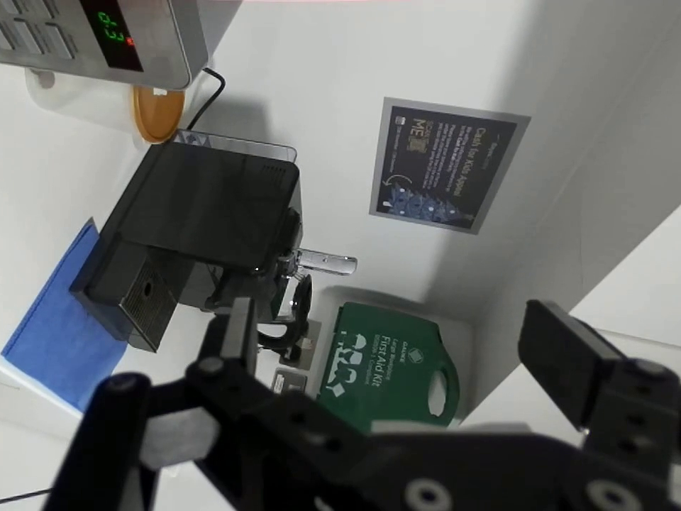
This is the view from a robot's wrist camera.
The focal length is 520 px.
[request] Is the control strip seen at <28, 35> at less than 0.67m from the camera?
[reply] yes
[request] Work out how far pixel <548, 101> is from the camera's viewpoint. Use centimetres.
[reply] 83.5cm.
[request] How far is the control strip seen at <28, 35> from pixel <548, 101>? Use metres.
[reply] Roughly 0.746m in a straight line.
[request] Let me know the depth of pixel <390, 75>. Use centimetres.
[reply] The camera is 85.9cm from pixel <390, 75>.
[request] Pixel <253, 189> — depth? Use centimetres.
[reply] It's roughly 71.5cm from the lens.
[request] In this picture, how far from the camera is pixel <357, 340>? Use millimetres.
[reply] It's about 1404mm away.
